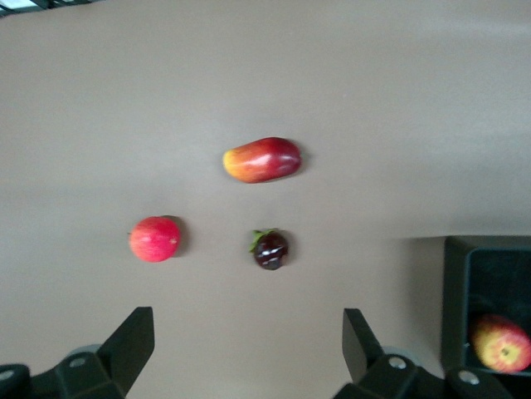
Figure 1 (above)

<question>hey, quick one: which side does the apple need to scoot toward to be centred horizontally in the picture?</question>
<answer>Left</answer>
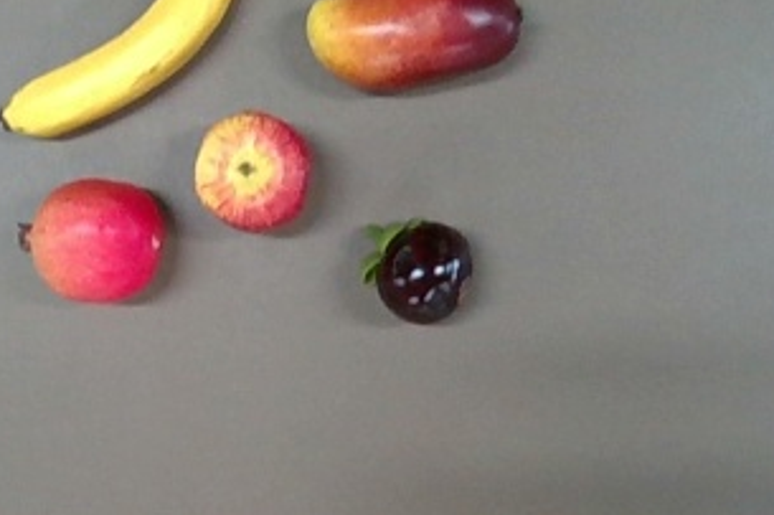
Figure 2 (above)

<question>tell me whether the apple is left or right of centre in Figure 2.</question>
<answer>Left</answer>
